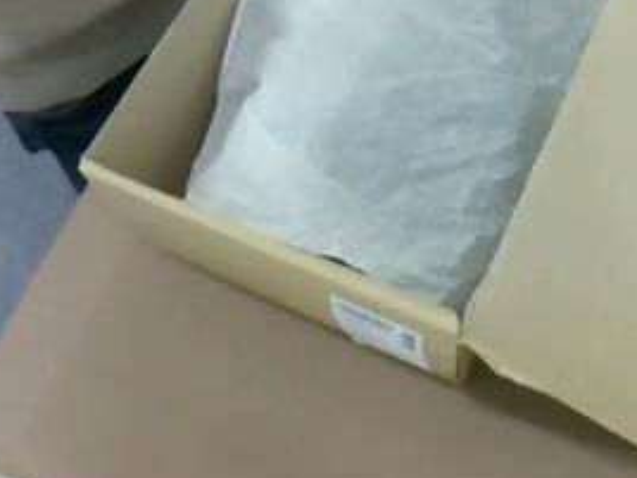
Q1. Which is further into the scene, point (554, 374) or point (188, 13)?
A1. point (188, 13)

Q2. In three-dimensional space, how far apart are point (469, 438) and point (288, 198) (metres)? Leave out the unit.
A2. 0.174

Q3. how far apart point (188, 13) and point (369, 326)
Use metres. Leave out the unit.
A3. 0.201

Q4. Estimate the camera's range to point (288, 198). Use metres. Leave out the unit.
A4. 0.422

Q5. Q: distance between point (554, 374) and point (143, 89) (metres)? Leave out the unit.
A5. 0.263

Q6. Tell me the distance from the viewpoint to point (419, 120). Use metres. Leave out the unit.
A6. 0.442

